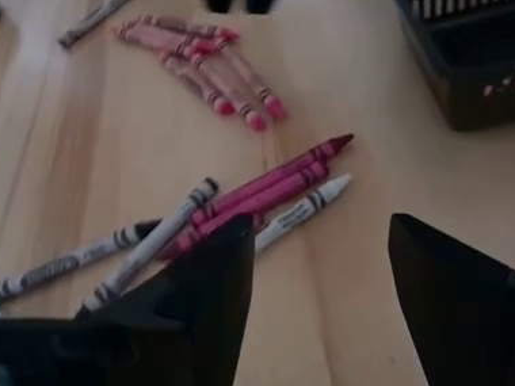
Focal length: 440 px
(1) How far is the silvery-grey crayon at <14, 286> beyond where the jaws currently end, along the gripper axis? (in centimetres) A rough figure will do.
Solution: 8 centimetres.
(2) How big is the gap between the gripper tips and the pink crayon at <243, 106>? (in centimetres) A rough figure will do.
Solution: 16 centimetres.
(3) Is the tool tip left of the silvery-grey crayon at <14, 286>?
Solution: No.
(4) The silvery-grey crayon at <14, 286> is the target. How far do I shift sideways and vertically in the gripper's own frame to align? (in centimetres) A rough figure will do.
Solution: Left: 14 centimetres and down: 7 centimetres.
